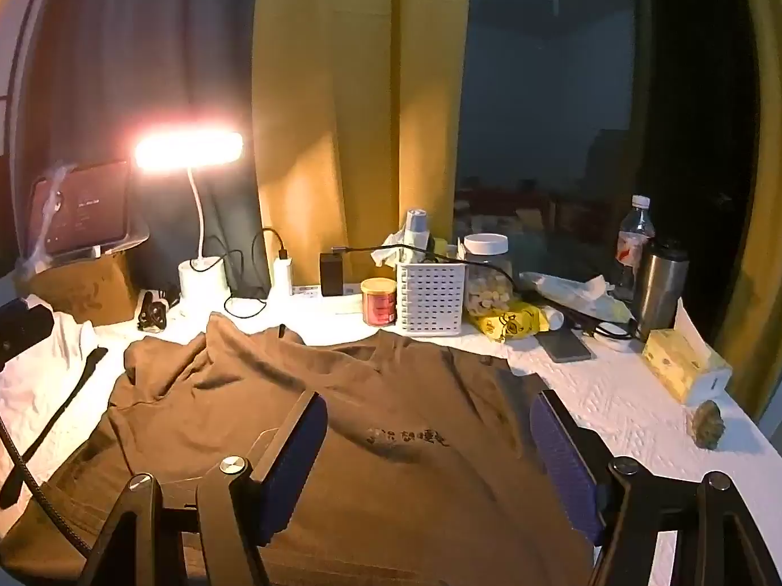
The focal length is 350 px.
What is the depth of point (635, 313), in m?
0.517
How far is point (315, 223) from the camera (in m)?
0.548
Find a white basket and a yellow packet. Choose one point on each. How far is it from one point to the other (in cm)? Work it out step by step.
White basket: at (431, 291), depth ≈ 49.4 cm
Yellow packet: at (512, 323), depth ≈ 50.0 cm
Difference in the image plane ≈ 12.8 cm
Depth difference = 50.0 - 49.4 = 0.6 cm
Total distance = sqrt(difference in the image plane^2 + depth difference^2) = sqrt(12.8^2 + 0.6^2) = 12.8 cm
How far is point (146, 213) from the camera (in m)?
0.481
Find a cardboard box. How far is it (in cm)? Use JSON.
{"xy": [692, 380], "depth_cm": 34.3}
